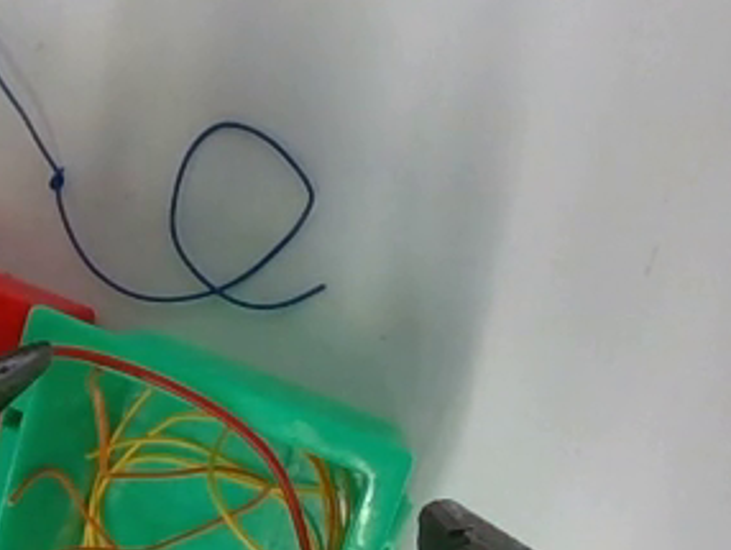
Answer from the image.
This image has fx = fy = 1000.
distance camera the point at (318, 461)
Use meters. approx. 0.338 m
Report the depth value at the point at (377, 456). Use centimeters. approx. 27.2 cm
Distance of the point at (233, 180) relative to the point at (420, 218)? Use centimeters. approx. 6.7 cm
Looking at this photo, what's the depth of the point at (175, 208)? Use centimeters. approx. 36.4 cm
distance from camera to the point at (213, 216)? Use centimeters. approx. 36.2 cm
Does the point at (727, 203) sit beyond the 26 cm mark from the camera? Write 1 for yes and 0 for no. 1
